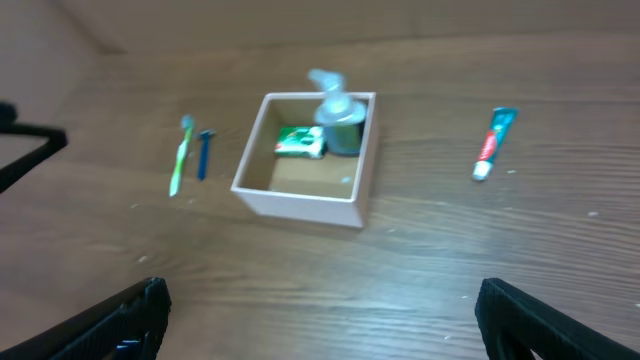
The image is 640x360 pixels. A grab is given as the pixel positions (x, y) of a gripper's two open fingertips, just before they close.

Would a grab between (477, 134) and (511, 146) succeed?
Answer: Yes

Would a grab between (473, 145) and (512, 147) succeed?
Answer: Yes

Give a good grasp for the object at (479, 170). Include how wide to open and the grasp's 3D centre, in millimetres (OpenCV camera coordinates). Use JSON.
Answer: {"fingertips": [[479, 138], [507, 147]], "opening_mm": 43, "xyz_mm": [283, -57, 518]}

